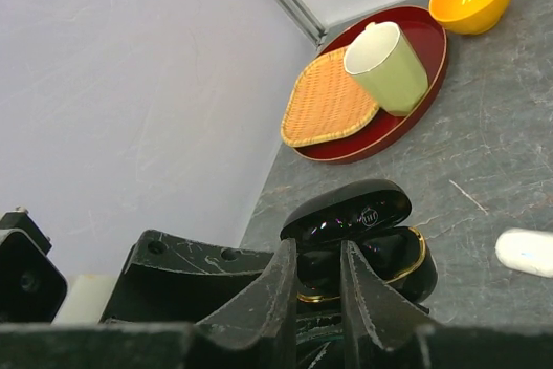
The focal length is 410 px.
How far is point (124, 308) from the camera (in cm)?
16.7
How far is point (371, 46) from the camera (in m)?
0.513
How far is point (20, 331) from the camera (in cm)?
3.4
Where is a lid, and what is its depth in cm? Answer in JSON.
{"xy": [362, 207], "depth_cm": 15.6}
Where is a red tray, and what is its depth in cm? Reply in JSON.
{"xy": [427, 37], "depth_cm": 62.0}
